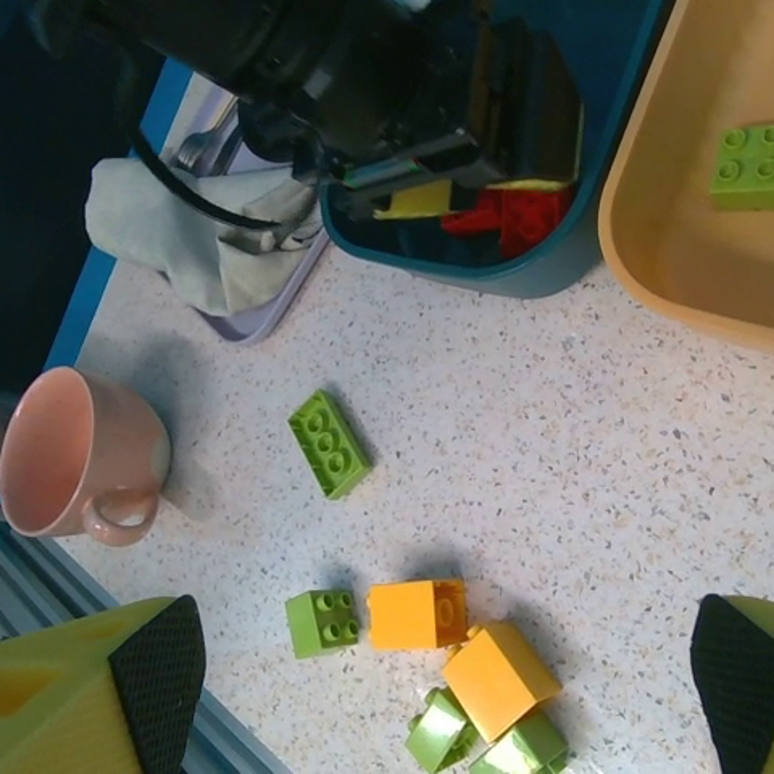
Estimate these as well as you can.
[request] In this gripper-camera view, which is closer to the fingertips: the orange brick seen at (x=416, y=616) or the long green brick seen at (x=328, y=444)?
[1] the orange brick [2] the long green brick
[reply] 1
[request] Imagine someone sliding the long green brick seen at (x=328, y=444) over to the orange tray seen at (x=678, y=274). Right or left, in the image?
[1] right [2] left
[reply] 1
